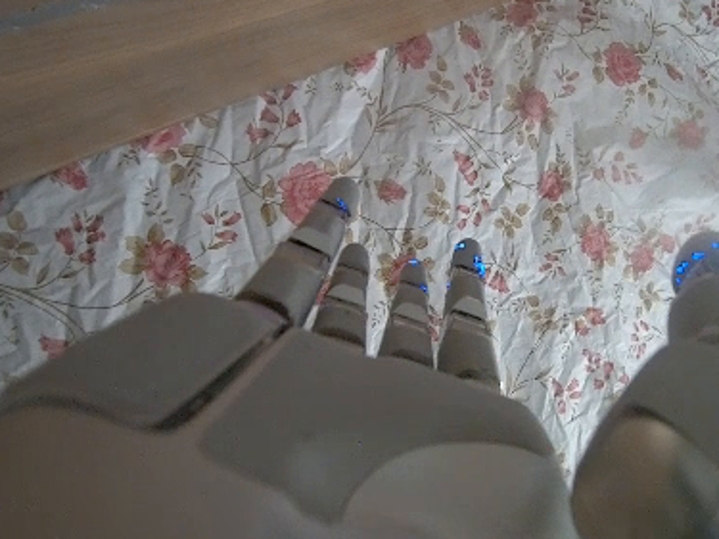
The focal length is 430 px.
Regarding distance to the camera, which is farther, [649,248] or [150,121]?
[649,248]

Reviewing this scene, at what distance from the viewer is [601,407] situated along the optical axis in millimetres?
641

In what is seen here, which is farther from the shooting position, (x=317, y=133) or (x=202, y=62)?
(x=317, y=133)

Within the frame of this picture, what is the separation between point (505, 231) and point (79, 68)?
0.523 meters

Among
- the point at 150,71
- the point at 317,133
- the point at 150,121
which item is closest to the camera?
the point at 150,71

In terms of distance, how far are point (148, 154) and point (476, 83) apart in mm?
461

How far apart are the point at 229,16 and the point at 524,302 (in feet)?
1.683

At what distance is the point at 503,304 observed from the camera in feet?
2.136

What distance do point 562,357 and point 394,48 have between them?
52.3 cm

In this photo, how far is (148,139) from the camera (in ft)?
2.014

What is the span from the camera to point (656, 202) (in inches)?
25.16

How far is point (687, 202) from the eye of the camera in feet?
2.095

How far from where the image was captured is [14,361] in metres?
0.610

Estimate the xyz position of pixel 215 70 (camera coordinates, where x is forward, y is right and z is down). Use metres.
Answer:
(0.526, -0.151, -0.206)

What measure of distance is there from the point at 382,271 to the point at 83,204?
36.8 cm

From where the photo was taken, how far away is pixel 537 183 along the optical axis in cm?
64.8

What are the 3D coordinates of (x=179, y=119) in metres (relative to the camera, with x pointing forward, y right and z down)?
(0.601, -0.213, -0.174)

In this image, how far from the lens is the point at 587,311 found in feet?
2.095

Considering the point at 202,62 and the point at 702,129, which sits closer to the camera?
the point at 202,62

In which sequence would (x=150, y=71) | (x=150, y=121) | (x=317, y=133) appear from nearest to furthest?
(x=150, y=71) < (x=150, y=121) < (x=317, y=133)

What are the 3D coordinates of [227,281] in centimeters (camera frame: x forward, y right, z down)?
(62.2, -16.3, 1.3)

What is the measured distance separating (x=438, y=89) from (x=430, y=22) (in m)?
0.089

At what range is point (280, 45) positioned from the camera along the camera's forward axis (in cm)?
53.2
